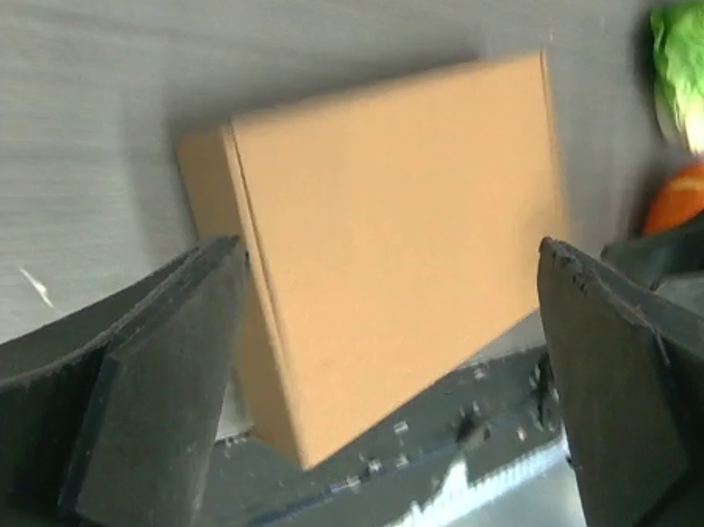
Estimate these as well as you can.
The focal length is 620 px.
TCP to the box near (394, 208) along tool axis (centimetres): 13.0
